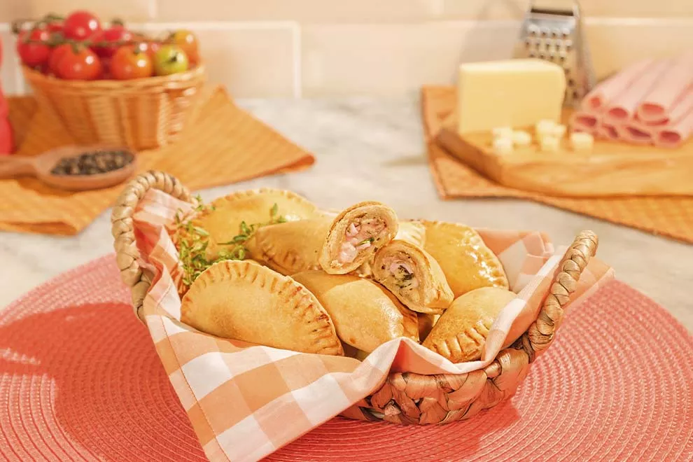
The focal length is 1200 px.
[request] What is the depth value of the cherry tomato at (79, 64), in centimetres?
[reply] Approx. 107.2 centimetres
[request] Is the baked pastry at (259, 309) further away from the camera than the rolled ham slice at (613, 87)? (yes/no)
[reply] No
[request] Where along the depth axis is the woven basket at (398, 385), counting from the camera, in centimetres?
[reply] Approx. 66.9 centimetres
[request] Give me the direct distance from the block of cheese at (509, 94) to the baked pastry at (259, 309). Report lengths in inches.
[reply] Approx. 19.8 inches
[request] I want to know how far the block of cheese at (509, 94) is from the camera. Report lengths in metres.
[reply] Approx. 1.123 metres
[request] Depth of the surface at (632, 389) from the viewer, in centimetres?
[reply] Approx. 73.5 centimetres
